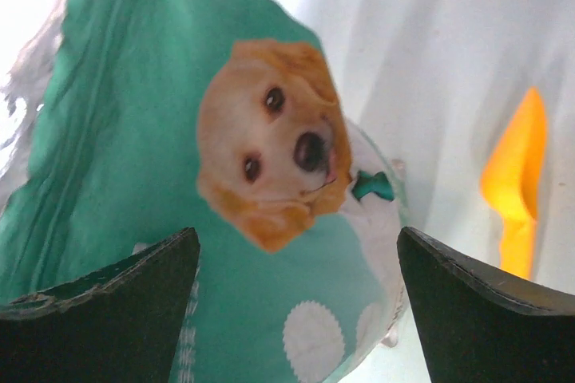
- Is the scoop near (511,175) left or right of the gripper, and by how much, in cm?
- Maybe 18.1cm right.
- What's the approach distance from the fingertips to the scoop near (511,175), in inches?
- Close to 4.5in.
